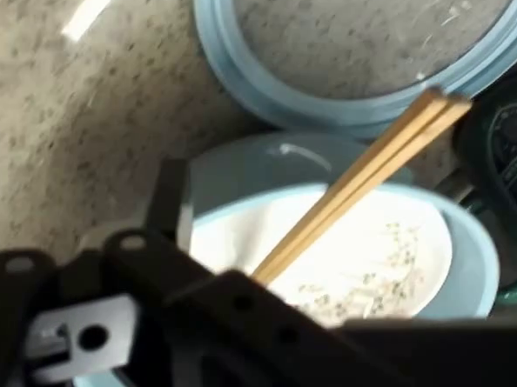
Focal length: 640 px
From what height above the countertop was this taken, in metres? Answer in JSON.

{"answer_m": 0.270}

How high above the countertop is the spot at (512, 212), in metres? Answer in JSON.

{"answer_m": 0.071}

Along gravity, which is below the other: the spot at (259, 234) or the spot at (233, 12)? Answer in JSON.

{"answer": "spot at (233, 12)"}

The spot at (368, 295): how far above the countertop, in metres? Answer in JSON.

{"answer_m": 0.044}

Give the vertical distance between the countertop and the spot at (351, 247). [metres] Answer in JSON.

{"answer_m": 0.035}

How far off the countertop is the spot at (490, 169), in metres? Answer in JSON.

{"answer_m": 0.044}

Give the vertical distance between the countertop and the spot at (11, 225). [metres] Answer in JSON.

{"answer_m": 0.000}

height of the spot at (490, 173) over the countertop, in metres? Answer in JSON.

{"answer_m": 0.046}

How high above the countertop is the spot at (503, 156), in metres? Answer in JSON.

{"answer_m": 0.046}

